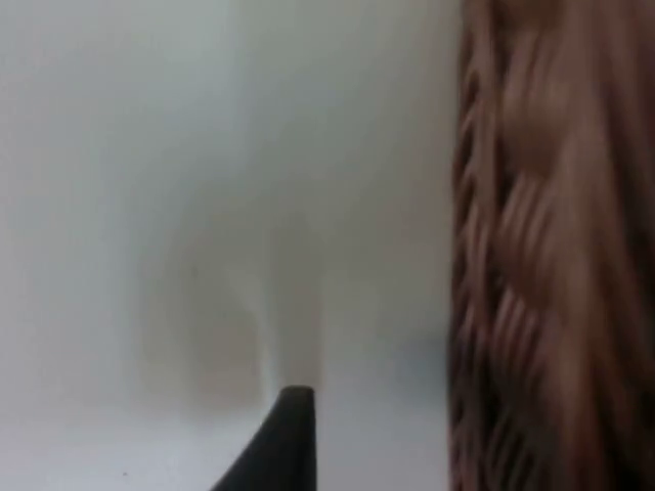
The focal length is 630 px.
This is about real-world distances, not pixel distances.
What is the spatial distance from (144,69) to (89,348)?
2.04 inches

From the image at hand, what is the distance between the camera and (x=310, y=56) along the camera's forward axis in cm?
12.0

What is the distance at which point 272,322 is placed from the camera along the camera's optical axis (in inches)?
5.20

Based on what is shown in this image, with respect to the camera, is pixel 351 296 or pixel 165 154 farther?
pixel 351 296

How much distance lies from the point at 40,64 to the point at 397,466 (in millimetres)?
118

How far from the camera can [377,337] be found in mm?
144

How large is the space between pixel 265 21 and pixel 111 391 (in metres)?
0.075

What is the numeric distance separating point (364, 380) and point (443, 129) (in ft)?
0.195

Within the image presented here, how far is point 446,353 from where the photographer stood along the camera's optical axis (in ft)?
0.502

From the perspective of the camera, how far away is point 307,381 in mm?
139

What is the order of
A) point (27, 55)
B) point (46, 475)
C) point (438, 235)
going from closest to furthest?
point (27, 55) < point (46, 475) < point (438, 235)

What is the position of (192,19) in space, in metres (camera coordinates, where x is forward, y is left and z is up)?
(0.109, 0.024, 0.041)

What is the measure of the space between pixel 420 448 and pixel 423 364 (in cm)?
2.3

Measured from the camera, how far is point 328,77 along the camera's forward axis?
0.401 feet

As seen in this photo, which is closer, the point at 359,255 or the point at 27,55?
the point at 27,55

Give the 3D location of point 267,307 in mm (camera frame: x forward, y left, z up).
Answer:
(131, 13, -11)

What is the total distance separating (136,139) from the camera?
11.1 centimetres

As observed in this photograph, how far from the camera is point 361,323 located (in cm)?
14.1

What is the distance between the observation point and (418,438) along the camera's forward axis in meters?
0.157

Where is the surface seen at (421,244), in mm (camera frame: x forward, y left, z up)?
(142, -20, 3)

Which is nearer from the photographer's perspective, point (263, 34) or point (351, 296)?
point (263, 34)

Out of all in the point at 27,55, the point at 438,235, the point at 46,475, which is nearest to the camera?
the point at 27,55
